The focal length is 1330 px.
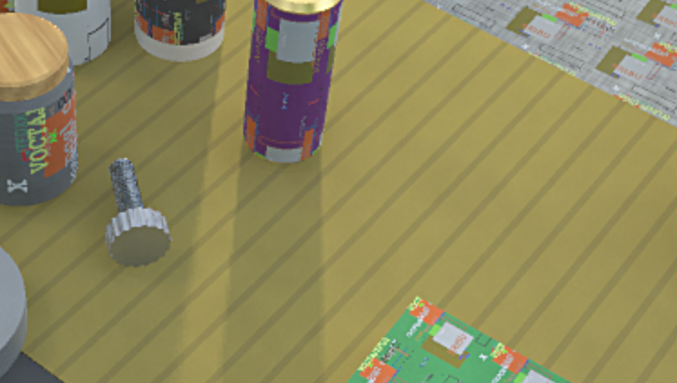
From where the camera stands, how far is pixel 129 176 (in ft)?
2.683

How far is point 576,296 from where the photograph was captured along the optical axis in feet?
2.716

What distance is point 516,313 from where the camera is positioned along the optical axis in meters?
0.813

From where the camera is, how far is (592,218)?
2.870ft

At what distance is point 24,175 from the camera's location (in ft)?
2.618

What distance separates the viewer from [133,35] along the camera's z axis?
949 millimetres

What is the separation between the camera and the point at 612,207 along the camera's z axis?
0.884m
